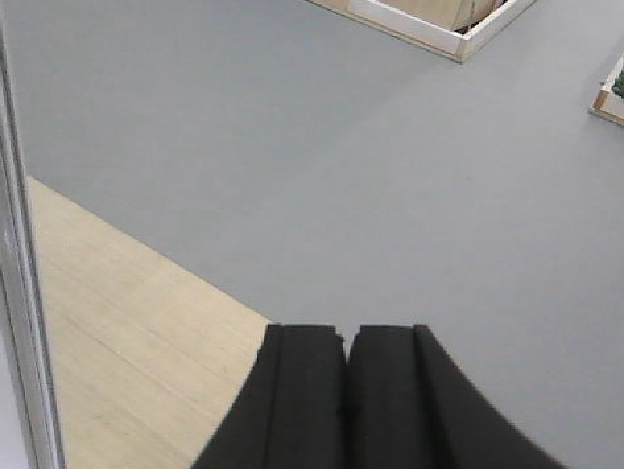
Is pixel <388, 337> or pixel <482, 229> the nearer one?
pixel <388, 337>
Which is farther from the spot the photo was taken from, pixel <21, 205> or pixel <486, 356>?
pixel <486, 356>
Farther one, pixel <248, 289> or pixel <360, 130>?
pixel <360, 130>
